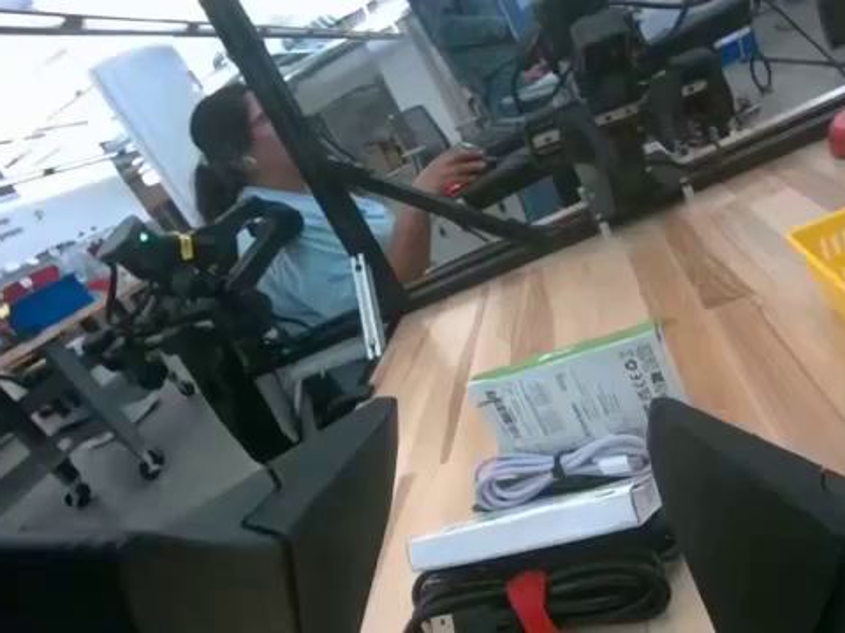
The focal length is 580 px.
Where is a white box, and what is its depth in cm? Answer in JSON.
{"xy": [571, 396], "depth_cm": 33.0}
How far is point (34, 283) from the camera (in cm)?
292.9
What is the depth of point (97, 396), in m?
3.227
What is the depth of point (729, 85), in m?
0.546
